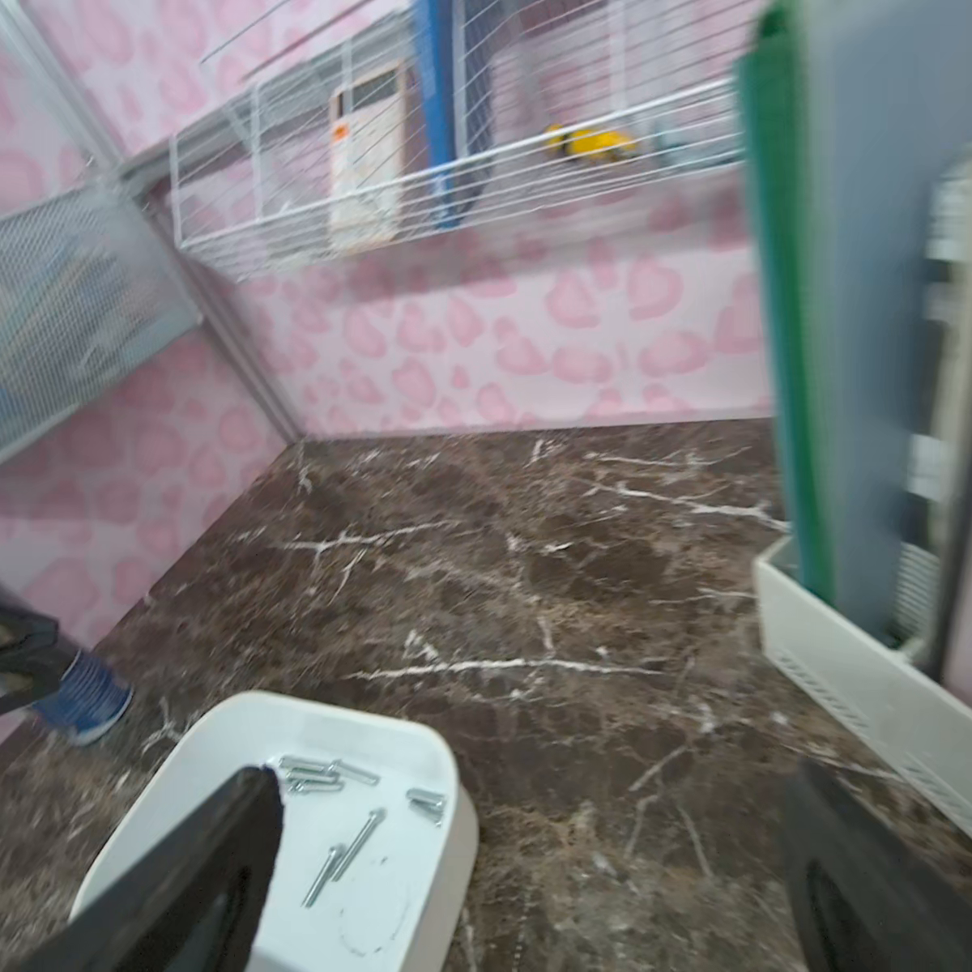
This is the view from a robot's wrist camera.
Q: where's the screw at pixel (x=338, y=848) from the tool tip, lateral vertical and depth
Use centimetres. Reply in plain English.
A: Relative to the gripper's fingertips, the screw at pixel (x=338, y=848) is positioned 12.4 cm to the left, 28.2 cm down and 16.6 cm forward.
